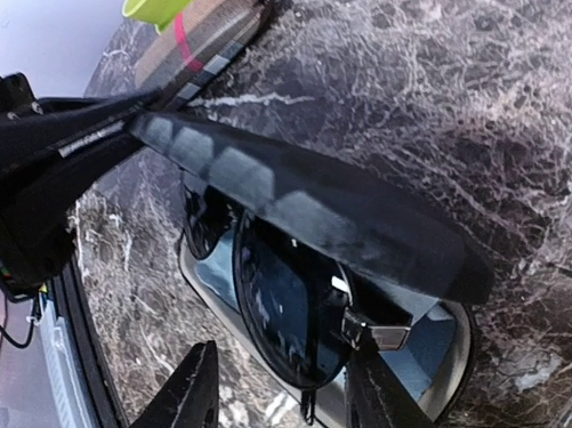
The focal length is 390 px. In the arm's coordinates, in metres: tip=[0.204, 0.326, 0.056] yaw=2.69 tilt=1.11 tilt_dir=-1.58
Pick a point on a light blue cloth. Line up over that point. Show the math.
Light blue cloth: pixel (417, 363)
Going straight down, the gripper lands at: (309, 359)
Offset right in the picture ~ 0.021 m
Offset up in the picture ~ -0.003 m
Picture right, in the arm's axes = (cos(yaw), sin(yaw)) = (cos(2.69), sin(2.69)) = (-0.900, 0.436)
Picture up, in the arm's axes = (-sin(yaw), cos(yaw)) = (-0.436, -0.900)
Move = offset right * picture right + offset up * picture up = 0.021 * (-0.900, 0.436) + (-0.003) * (-0.436, -0.900) = (-0.018, 0.012) m
Target = tip + move = (0.204, 0.326) + (-0.018, 0.012) = (0.186, 0.338) m
Length of the move = sqrt((-0.018)**2 + 0.012**2) = 0.022 m
Already lined up (within 0.02 m)? 0.022 >= 0.02, so no
